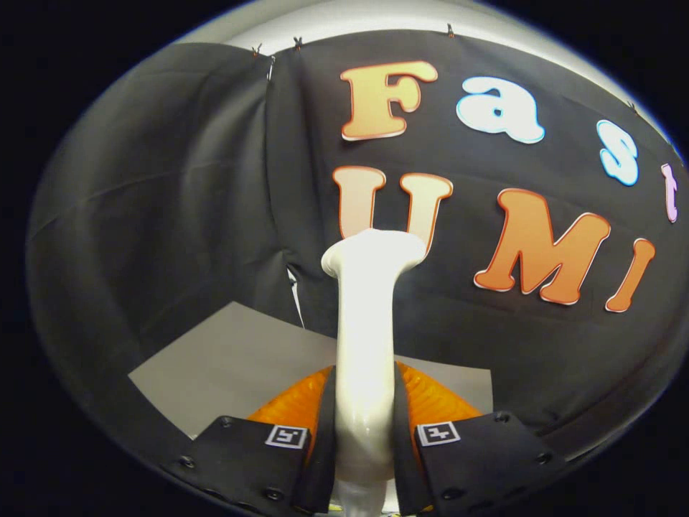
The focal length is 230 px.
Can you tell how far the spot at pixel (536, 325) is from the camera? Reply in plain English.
21.1in or so.
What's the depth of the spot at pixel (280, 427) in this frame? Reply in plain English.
Roughly 2.4in from the viewpoint.
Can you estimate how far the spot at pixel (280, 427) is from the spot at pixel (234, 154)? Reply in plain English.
Around 29.8in.
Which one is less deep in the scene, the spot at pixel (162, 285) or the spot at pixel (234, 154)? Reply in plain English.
The spot at pixel (162, 285) is nearer.
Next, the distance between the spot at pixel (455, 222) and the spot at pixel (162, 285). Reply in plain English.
Approximately 31.2in.
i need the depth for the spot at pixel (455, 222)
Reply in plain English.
Maybe 22.9in.
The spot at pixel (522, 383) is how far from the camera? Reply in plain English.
Approximately 22.3in.
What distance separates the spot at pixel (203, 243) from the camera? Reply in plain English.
About 22.5in.
